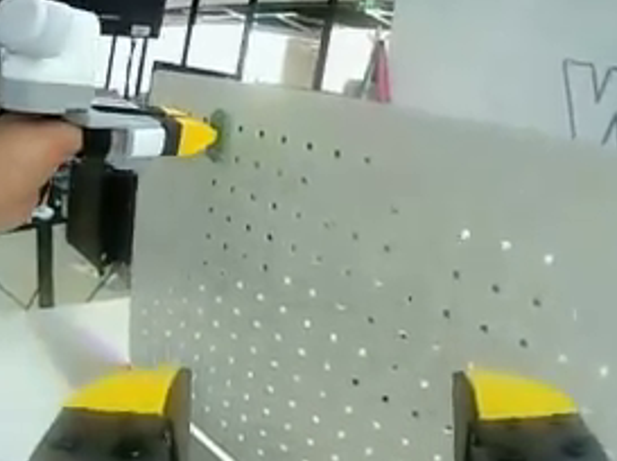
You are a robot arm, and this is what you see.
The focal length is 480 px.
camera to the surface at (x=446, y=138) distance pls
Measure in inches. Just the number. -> 10.5
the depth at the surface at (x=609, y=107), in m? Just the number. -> 2.163
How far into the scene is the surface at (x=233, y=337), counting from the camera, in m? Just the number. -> 0.416
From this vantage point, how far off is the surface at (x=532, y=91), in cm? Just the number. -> 241.8
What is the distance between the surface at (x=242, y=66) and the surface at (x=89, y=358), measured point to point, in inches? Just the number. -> 175.7
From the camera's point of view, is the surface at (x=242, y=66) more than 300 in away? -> no
